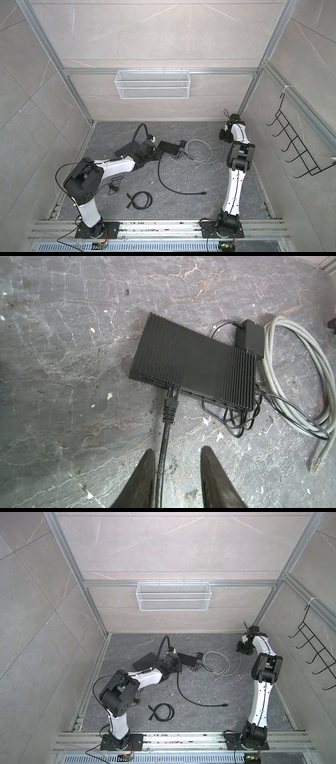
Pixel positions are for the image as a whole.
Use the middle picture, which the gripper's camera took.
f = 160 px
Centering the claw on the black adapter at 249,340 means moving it 10.4 cm right and 2.2 cm up.
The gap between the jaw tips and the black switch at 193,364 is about 9.7 cm.
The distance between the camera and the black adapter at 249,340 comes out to 22.2 cm.
